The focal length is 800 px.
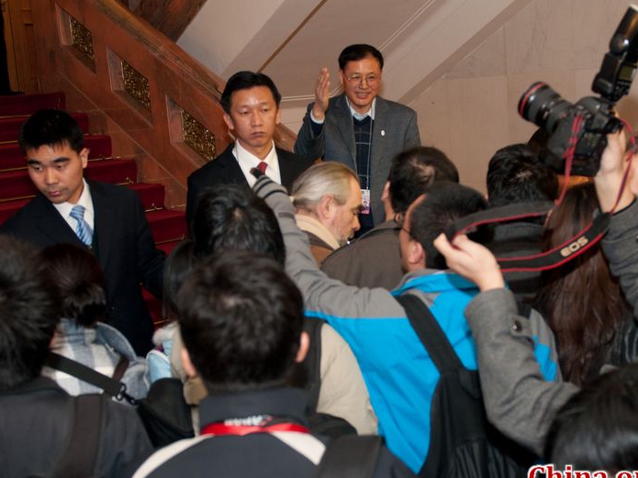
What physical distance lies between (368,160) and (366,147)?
80 mm

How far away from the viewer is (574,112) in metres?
1.71

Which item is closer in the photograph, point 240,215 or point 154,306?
point 240,215

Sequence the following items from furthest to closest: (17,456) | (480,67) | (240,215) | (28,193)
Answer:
(480,67), (28,193), (240,215), (17,456)

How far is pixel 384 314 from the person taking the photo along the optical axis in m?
1.79

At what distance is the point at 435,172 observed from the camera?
2.46 m

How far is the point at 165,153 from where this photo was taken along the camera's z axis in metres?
5.41

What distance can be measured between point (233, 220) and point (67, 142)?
1513 millimetres

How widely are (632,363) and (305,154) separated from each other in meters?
3.05

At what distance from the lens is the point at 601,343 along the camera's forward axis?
1924 mm

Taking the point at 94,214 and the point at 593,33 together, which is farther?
the point at 593,33

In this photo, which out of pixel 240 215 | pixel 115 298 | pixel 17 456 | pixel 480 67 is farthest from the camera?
pixel 480 67

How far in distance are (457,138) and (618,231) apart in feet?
15.7

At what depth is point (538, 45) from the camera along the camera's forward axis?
6.03 meters

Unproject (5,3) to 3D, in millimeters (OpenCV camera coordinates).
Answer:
(-3117, -2351, 8090)

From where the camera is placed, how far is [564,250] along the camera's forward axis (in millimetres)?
1654

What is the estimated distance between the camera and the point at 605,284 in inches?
77.0

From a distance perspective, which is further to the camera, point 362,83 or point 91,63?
point 91,63

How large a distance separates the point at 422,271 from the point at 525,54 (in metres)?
4.73

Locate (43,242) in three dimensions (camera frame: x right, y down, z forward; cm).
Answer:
(-104, 1, 306)

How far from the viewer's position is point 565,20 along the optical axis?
19.2ft

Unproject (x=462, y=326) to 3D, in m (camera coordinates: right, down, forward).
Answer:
(0.31, 0.19, 1.76)

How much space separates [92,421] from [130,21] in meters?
4.41
